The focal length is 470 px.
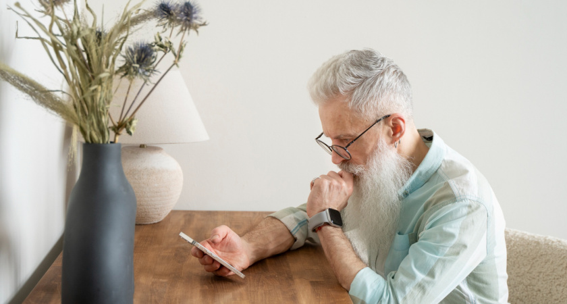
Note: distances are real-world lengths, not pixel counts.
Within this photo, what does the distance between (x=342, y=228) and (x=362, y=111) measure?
35cm

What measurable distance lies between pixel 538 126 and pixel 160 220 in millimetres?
1767

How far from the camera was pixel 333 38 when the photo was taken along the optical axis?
80.4 inches

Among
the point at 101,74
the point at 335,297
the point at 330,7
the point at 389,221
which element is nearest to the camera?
the point at 101,74

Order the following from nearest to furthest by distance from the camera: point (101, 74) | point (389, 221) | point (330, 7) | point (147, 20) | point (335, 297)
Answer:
point (101, 74) → point (147, 20) → point (335, 297) → point (389, 221) → point (330, 7)

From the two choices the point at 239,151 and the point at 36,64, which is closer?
the point at 36,64

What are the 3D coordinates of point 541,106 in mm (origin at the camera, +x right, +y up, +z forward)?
(1210, 214, 2203)

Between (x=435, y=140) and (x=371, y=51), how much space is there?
329mm

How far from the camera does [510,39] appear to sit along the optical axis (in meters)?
2.15

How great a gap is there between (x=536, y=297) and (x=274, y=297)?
0.91 meters

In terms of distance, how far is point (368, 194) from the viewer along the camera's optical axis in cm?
146

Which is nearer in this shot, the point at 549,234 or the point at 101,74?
the point at 101,74

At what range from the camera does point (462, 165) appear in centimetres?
132

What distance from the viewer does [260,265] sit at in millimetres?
1300

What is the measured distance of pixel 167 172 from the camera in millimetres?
1611

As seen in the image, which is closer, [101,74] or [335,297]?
[101,74]

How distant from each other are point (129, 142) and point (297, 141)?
31.2 inches

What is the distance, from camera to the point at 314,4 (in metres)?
2.01

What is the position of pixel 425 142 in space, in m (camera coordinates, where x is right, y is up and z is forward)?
(0.46, 0.03, 1.51)

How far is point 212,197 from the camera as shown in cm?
205

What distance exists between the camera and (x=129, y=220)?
2.76 ft

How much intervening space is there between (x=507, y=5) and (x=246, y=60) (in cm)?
121

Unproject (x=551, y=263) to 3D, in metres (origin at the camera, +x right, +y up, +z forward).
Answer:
(0.81, -0.34, 1.42)
